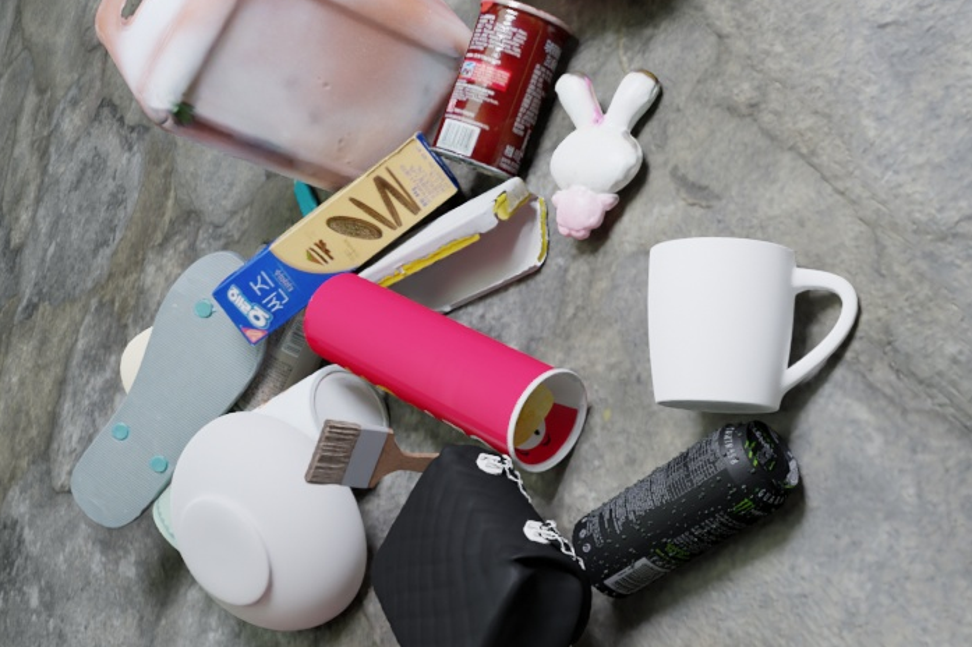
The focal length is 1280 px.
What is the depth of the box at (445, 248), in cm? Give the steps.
Edges: (384, 287), (542, 199)
Actual size across the line of sight ≈ 13.8 cm
Apparent size = √((542 - 384)² + (287 - 199)²) = 181 px
Depth = focal length × actual size / apparent size = 1280 × 13.8 / 181 = 97.6 cm
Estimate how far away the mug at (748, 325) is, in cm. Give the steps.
Edges: (648, 313), (858, 313)
Actual size across the line of sight ≈ 11.7 cm
Apparent size = 858 - 648 = 210 px
Depth = focal length × actual size / apparent size = 1280 × 11.7 / 210 = 71.3 cm
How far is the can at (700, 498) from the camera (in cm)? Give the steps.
Edges: (585, 571), (787, 446)
Actual size across the line of sight ≈ 13.3 cm
Apparent size = √((787 - 585)² + (571 - 446)²) = 238 px
Depth = focal length × actual size / apparent size = 1280 × 13.3 / 238 = 71.5 cm
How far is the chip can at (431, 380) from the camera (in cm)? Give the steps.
Edges: (309, 301), (579, 437)
Actual size across the line of sight ≈ 20.9 cm
Apparent size = √((579 - 309)² + (437 - 301)²) = 302 px
Depth = focal length × actual size / apparent size = 1280 × 20.9 / 302 = 88.6 cm
